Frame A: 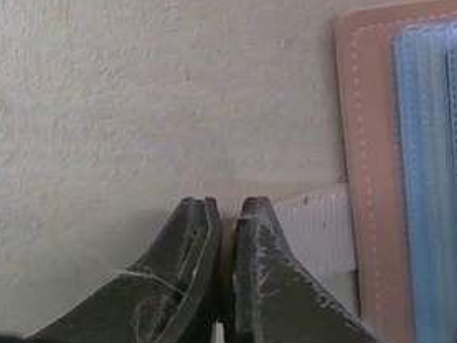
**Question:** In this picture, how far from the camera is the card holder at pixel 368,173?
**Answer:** 16.9 cm.

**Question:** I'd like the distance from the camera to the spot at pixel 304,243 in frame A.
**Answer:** 17.2 cm.

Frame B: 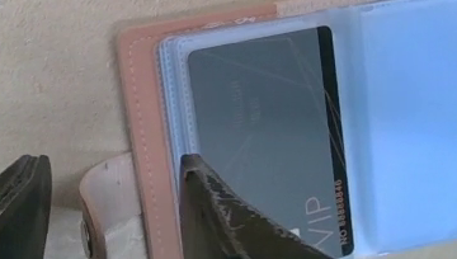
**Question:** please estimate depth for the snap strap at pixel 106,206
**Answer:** 18.1 cm.

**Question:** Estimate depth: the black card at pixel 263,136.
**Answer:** 19.4 cm.

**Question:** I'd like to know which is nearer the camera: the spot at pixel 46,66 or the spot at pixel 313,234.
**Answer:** The spot at pixel 46,66.

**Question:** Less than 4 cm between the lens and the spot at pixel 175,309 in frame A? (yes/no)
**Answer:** No.

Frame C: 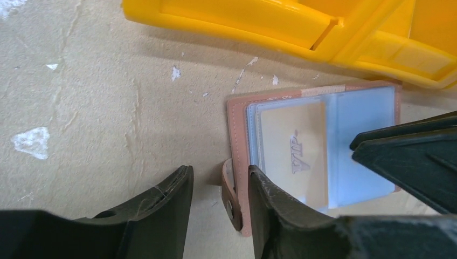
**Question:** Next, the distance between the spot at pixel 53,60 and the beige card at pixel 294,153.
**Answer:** 16.5 cm.

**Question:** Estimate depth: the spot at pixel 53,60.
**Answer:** 12.0 cm.

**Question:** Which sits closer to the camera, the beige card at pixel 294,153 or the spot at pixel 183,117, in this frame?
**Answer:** The spot at pixel 183,117.

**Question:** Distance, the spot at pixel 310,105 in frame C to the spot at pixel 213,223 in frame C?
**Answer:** 11.5 cm.

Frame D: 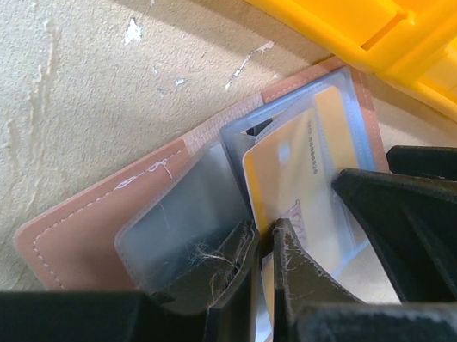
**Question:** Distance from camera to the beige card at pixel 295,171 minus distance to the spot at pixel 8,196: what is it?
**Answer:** 3.8 cm.

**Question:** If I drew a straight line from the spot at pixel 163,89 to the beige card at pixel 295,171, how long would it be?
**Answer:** 6.5 cm.

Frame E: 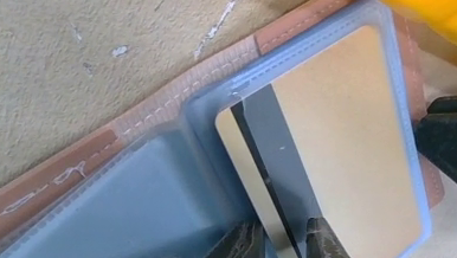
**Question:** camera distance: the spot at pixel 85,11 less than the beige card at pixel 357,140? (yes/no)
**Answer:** Yes.

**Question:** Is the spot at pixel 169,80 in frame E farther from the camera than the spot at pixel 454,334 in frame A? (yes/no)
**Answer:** No.

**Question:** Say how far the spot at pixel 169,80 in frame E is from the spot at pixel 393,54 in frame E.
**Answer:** 7.4 cm.

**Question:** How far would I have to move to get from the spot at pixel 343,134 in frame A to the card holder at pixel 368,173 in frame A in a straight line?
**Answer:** 1.1 cm.

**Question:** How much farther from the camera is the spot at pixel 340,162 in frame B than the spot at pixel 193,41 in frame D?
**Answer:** 6.9 cm.

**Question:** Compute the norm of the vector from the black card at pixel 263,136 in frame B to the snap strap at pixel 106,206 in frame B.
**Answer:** 5.9 cm.

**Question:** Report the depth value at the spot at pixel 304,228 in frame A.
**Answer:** 17.1 cm.

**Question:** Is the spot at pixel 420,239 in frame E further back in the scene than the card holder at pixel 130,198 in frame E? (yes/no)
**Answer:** Yes.

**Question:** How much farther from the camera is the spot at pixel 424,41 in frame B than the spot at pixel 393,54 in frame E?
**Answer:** 6.0 cm.

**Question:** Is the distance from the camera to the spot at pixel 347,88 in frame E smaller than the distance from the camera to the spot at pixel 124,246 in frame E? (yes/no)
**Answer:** No.

